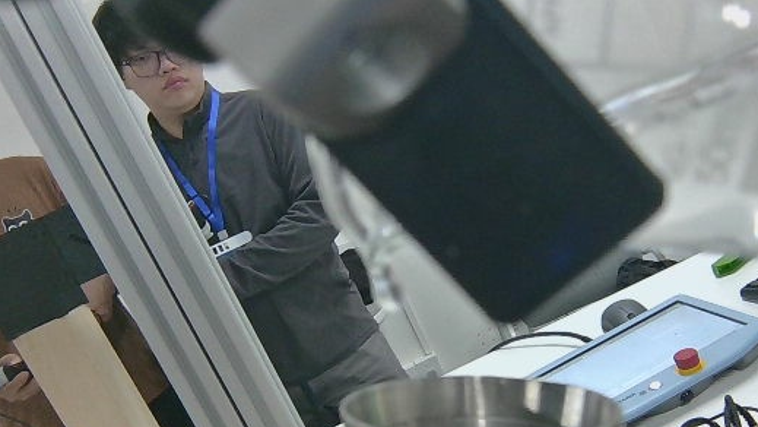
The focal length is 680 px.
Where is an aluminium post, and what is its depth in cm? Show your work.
Position in the image: (155, 309)
Opposite edges: (137, 320), (221, 272)
Apparent span = sqrt((221 - 137)**2 + (320 - 272)**2) = 97 px
Real span ~ 6.4 cm
Depth = focal length * real span / apparent span = 680 * 6.4 / 97 = 44.9 cm
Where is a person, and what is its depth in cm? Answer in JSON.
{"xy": [265, 263], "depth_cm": 137.3}
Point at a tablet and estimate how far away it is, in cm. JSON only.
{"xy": [653, 364], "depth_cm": 88.2}
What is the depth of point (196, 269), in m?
0.457
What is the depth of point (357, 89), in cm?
12.4
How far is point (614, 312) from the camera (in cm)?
110.8
